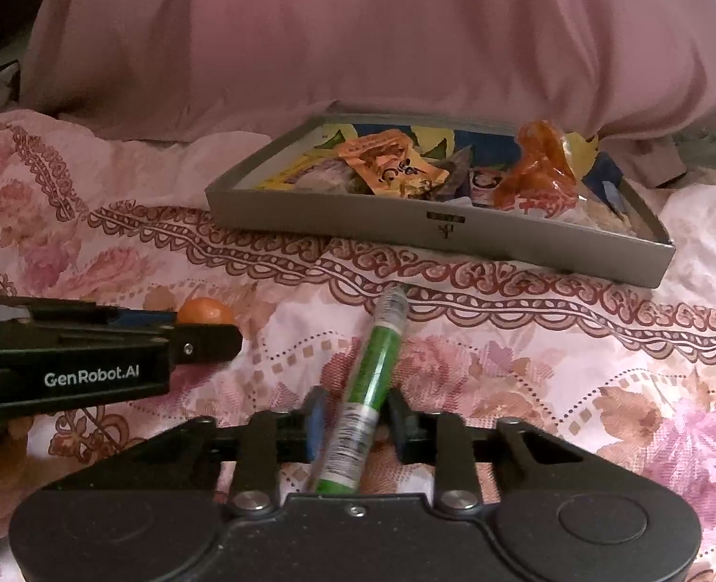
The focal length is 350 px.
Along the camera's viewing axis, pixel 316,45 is 469 millimeters out.
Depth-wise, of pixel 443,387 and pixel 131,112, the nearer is pixel 443,387.
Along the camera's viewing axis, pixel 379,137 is 294 millimeters out.
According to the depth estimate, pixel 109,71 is 547 millimeters from the camera.
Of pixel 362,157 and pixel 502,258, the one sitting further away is pixel 362,157.
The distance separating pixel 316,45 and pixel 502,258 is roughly 482 millimeters.
